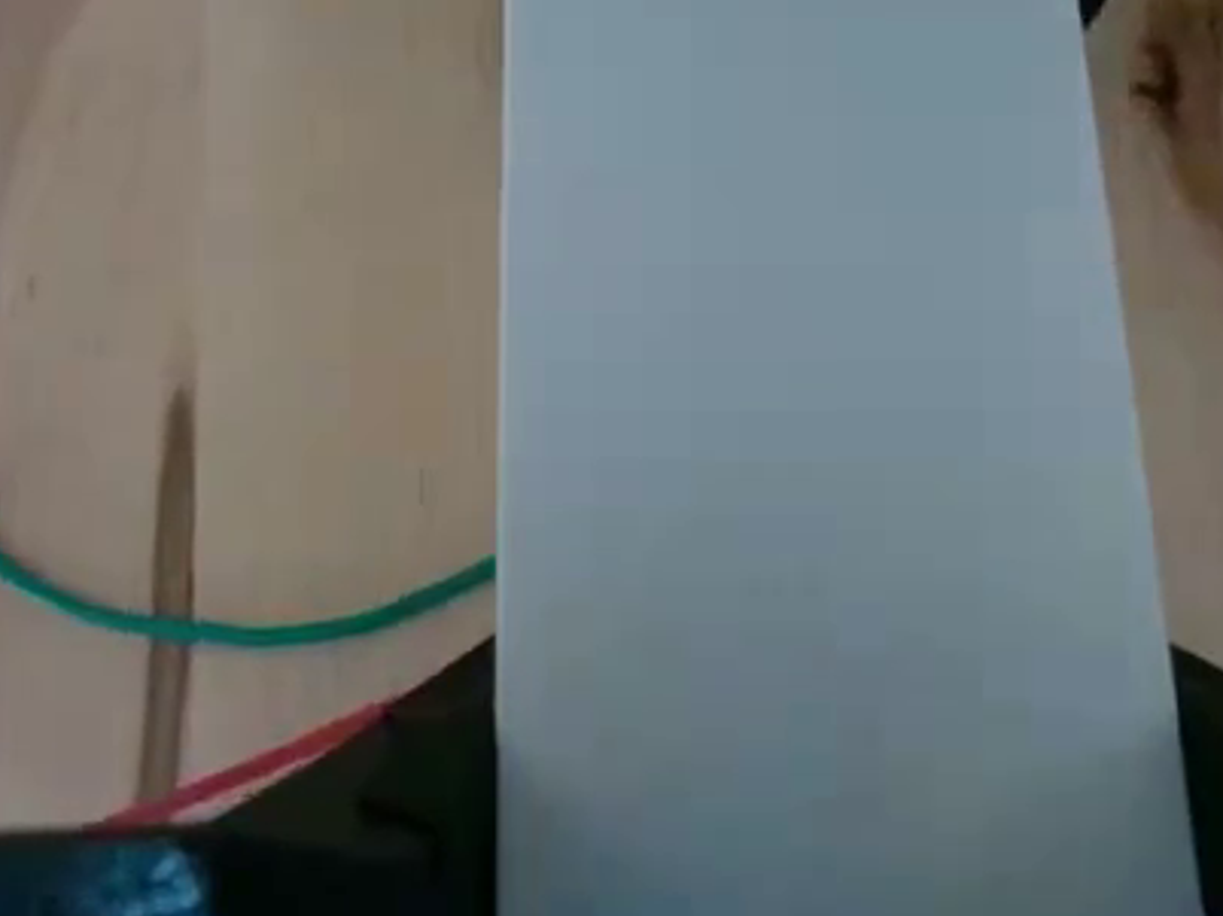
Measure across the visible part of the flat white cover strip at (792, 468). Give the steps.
Physical span ≈ 4.8 cm
Edges: (500, 468), (1142, 468)
Span in pixels = 1142 - 500 = 642 px
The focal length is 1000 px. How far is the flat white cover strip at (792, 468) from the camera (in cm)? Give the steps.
Depth = focal length * physical span / span in pixels = 1000 * 4.8 / 642 = 7.5 cm
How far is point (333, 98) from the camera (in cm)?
13.8
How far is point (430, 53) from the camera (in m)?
0.14
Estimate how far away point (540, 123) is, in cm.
7.9
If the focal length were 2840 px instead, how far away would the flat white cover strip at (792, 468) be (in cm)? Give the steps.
Depth = focal length * physical span / span in pixels = 2840 * 4.8 / 642 = 21.2 cm
